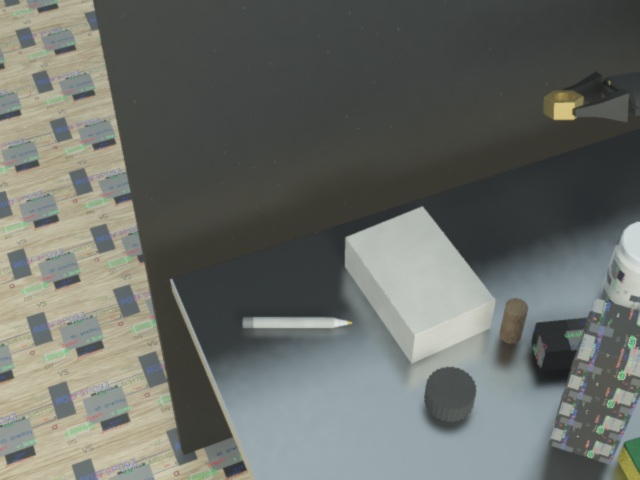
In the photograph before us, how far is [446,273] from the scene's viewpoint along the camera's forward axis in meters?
1.353

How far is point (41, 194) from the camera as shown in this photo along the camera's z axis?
2401mm

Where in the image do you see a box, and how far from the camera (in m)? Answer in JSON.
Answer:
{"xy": [601, 384], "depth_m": 1.145}

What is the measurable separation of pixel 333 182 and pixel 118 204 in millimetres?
916

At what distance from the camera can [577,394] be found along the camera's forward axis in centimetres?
117.3

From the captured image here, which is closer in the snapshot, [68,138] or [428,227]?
[428,227]

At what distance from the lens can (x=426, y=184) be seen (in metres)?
1.685

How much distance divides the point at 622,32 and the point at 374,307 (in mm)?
588

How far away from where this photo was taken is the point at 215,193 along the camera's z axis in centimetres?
150.6

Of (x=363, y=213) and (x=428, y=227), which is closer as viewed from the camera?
(x=428, y=227)

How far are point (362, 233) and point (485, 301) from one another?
18.3 centimetres

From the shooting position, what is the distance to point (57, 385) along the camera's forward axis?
6.837 ft

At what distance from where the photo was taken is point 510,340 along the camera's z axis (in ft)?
4.439

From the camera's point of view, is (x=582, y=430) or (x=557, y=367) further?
(x=557, y=367)

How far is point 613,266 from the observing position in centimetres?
134.9

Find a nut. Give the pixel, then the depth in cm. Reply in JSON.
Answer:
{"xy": [561, 104], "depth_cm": 122.8}

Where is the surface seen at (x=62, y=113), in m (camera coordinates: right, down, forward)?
(-0.609, -0.299, 2.567)

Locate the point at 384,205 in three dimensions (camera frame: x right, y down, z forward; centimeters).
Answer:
(10.0, -5.3, 168.1)

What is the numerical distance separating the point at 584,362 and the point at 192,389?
876 millimetres
